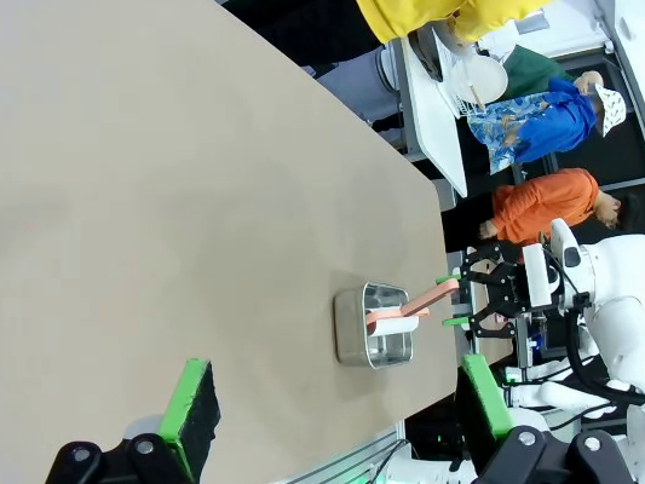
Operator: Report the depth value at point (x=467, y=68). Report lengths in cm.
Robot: Approximately 185 centimeters.
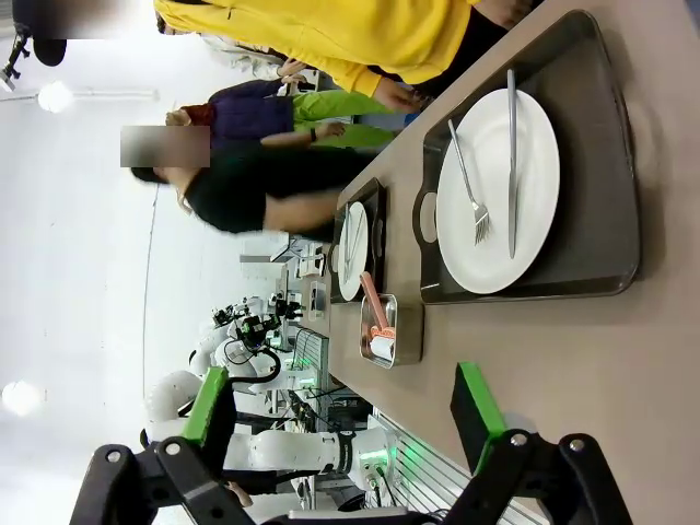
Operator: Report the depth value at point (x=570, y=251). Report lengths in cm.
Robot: Approximately 36 centimeters.
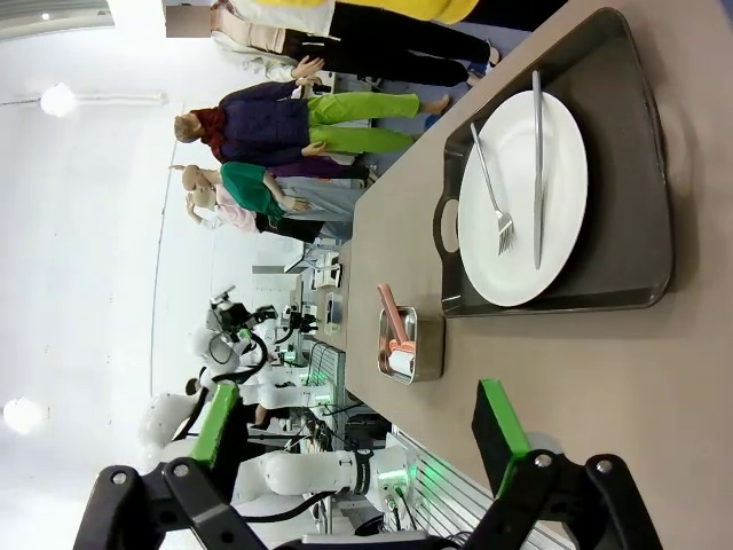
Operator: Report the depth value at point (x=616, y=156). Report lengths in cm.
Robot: Approximately 33 centimeters.
